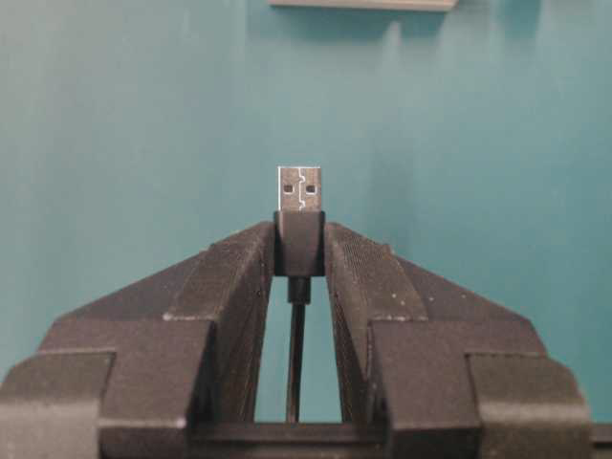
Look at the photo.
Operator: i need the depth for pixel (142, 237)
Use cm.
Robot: 20.6 centimetres
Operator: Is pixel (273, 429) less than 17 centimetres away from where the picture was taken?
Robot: Yep
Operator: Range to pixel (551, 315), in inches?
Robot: 8.5 inches
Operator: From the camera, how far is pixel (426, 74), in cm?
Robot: 22.1 centimetres
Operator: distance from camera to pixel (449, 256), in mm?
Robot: 215 millimetres
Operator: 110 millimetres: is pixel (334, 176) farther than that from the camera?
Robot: Yep
